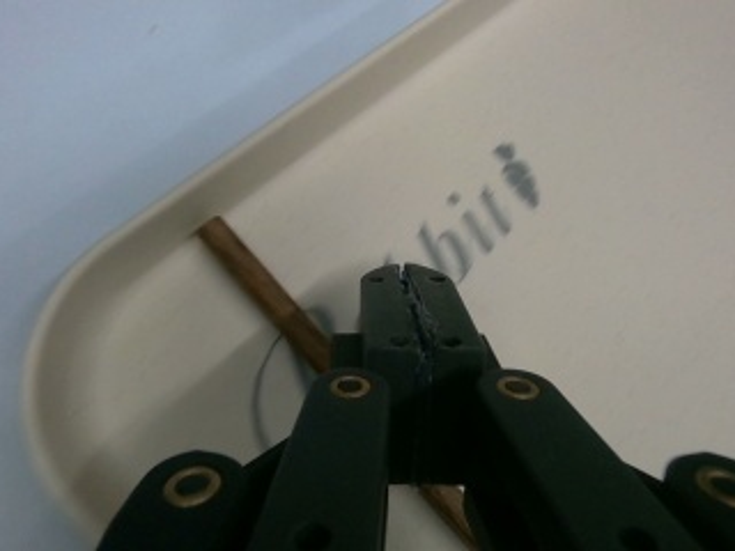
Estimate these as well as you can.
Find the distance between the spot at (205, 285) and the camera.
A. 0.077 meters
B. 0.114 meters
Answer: B.
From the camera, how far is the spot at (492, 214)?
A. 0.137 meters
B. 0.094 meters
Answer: A.
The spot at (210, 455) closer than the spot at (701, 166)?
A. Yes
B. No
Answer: A.
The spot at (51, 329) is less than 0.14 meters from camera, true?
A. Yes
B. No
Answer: A.
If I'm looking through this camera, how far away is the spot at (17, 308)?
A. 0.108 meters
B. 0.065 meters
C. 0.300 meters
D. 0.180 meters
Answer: A.
